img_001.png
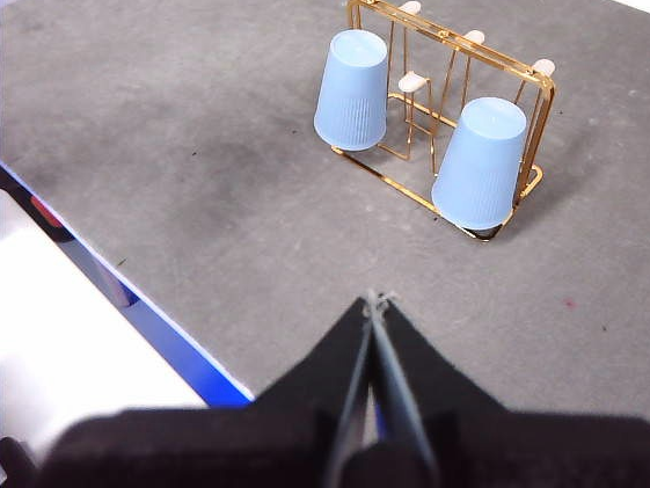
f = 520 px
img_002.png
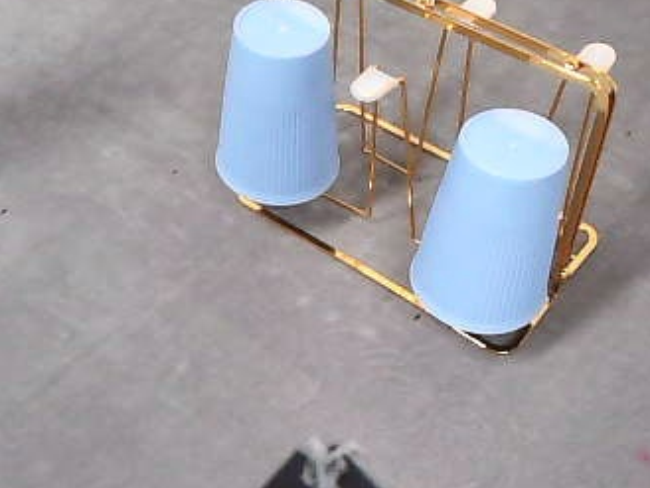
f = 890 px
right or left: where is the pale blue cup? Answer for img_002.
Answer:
right
